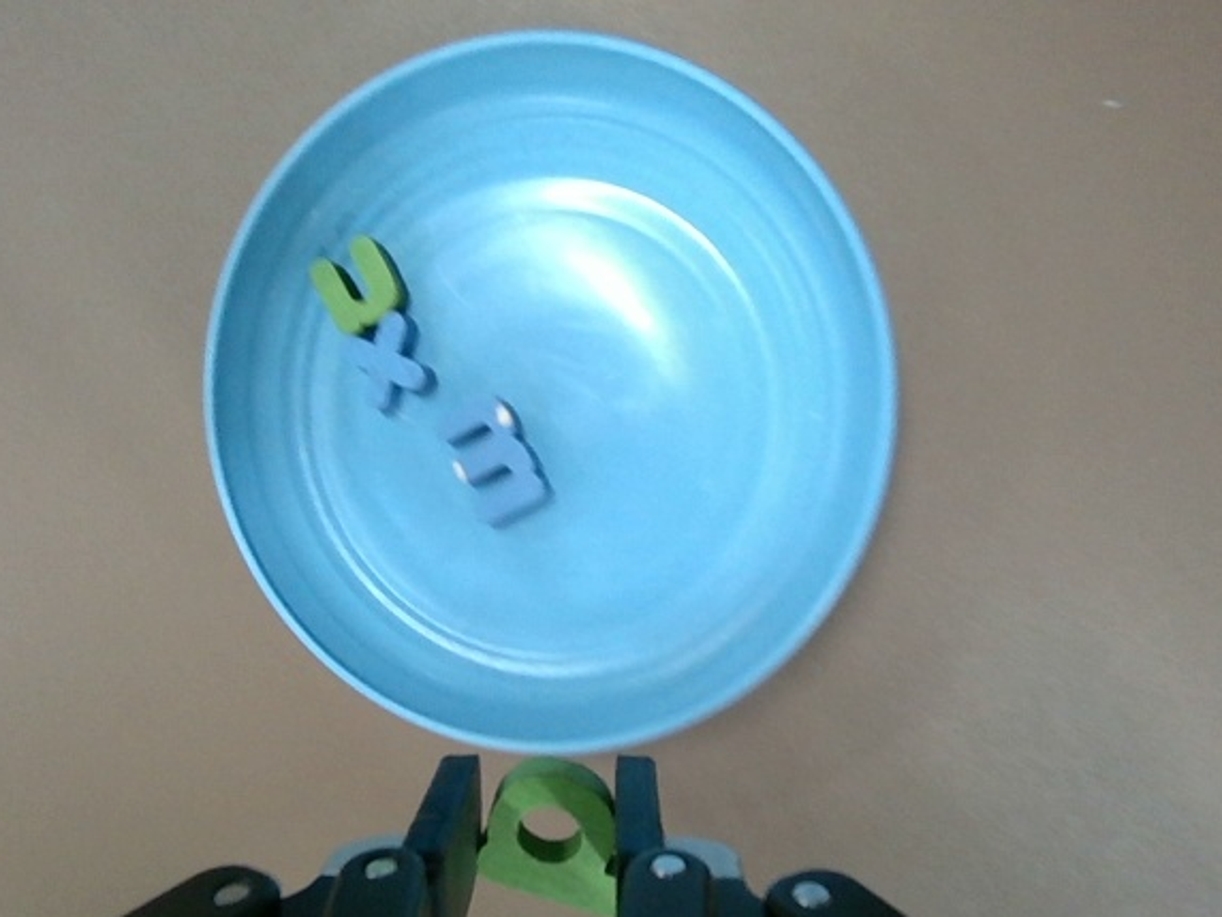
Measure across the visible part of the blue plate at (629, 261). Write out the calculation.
Real size ≈ 19.8 cm
Edge pixels: (208, 392), (896, 392)
Apparent size = 896 - 208 = 688 px
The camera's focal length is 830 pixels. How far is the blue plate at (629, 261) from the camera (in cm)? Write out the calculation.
Depth = focal length * real size / apparent size = 830 * 19.8 / 688 = 23.9 cm
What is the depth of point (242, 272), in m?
0.245
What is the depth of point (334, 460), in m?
0.266
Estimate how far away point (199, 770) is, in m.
0.298
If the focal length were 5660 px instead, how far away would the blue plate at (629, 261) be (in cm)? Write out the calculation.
Depth = focal length * real size / apparent size = 5660 * 19.8 / 688 = 162.9 cm
